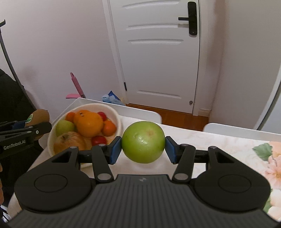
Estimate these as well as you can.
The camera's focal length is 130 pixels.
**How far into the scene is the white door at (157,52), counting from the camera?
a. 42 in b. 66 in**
a

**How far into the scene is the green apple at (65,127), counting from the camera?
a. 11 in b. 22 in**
a

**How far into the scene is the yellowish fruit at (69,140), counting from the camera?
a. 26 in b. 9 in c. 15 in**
b

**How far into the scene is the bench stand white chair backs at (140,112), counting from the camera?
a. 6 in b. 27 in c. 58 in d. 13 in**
d

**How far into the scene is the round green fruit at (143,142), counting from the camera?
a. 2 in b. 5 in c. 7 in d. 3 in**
b

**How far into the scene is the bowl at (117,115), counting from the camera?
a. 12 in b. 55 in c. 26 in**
a

